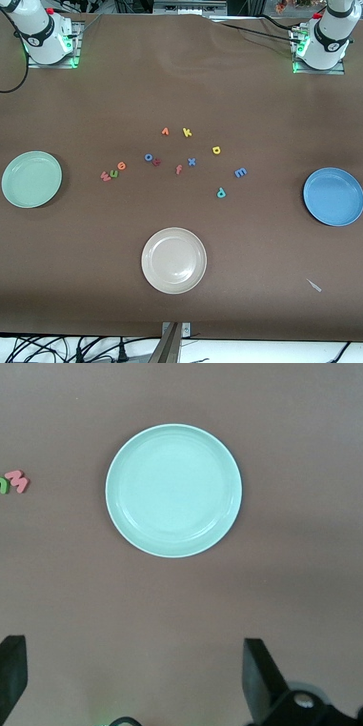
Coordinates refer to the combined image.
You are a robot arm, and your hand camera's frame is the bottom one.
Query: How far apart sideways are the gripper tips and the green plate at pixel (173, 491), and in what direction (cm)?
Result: The left/right gap between the gripper fingers and the green plate at pixel (173, 491) measures 3.2 centimeters right.
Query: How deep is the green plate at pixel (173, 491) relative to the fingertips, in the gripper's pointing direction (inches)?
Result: Depth-wise, along the approach, the green plate at pixel (173, 491) lies in front of the fingers by 15.8 inches.
